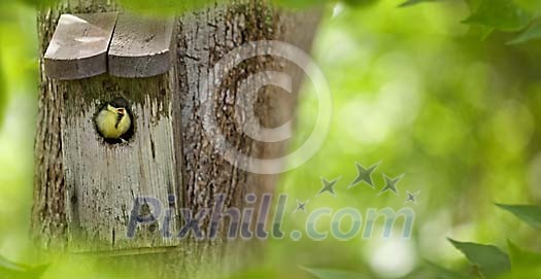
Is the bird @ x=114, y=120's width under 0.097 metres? yes
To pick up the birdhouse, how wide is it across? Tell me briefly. It's about 0.12 metres across.
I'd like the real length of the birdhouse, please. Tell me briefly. Roughly 0.25 metres at its longest.
